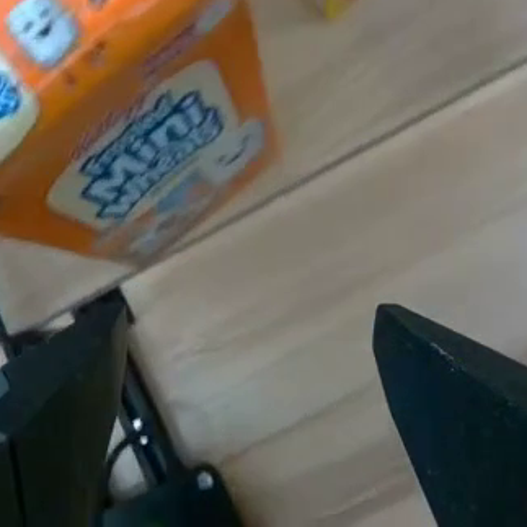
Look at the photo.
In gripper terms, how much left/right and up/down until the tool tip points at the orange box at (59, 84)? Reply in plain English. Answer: Just 3.7 centimetres left and 4.9 centimetres up.
